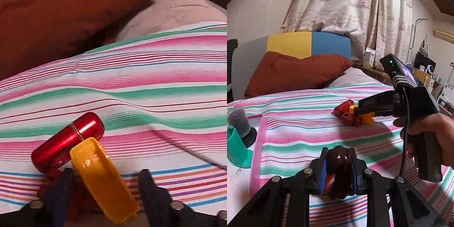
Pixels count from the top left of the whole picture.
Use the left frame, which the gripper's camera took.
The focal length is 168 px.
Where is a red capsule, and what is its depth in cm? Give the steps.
Position in the image: (66, 142)
Endpoints: (34, 167), (100, 119)
Apparent size = sqrt((100 - 34)**2 + (167 - 119)**2) = 82 px
Real size ~ 7.0 cm
Depth = focal length * real size / apparent size = 168 * 7.0 / 82 = 14.3 cm
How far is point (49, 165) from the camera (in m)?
0.132
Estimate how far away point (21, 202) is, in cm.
12.9
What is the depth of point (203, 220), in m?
0.066
